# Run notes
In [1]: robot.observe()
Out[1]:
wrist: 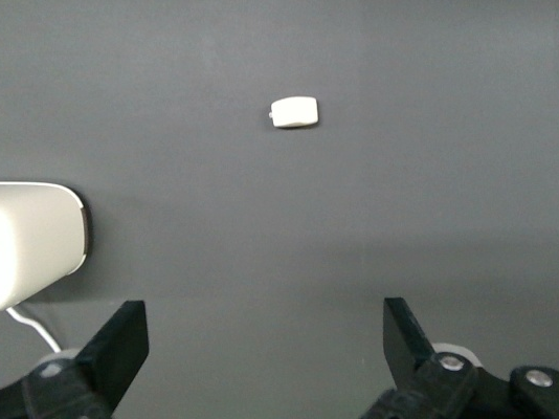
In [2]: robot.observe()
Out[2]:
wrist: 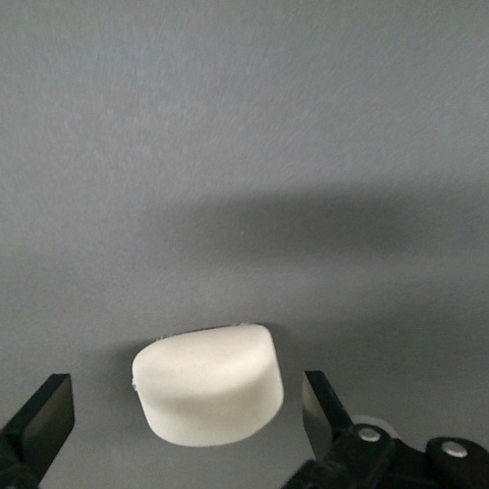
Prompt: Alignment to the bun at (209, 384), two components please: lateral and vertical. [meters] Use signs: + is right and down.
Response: (0.008, -0.008)

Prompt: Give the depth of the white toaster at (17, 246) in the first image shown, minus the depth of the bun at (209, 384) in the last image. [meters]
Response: 0.291

